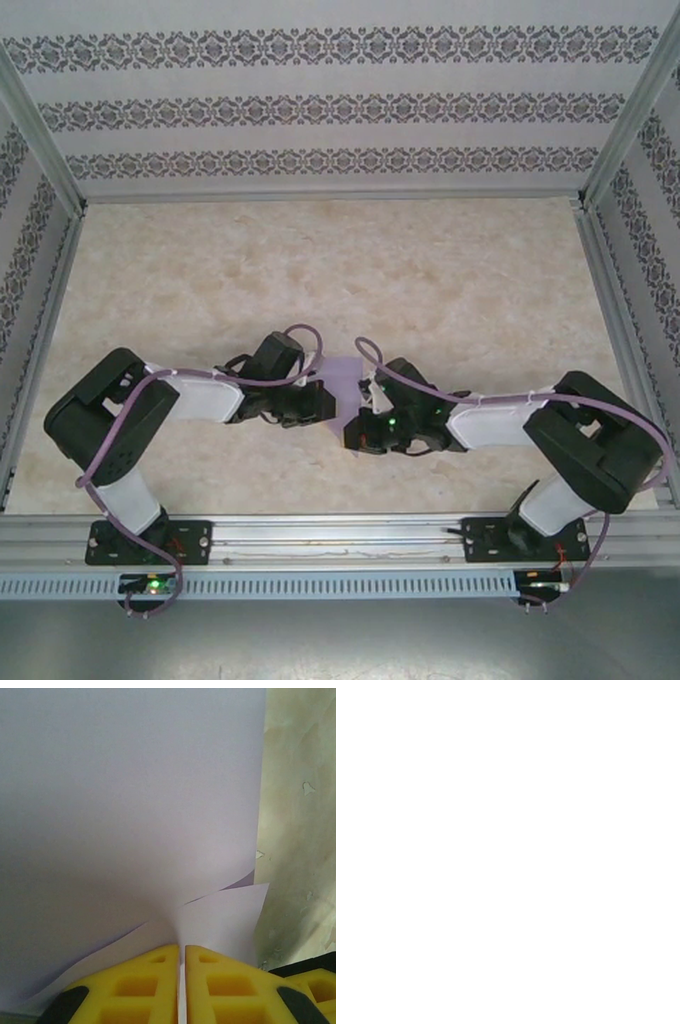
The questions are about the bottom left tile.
**Left of the end effector or right of it, where's the paper at <101, 828>? Answer in JSON.**
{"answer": "left"}

**Give the vertical distance between the gripper's pointing direction and the paper at <101, 828> in the hand-mounted camera view. [mm] A rough figure will do. Answer in JSON. Positive means down.**
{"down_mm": -49}

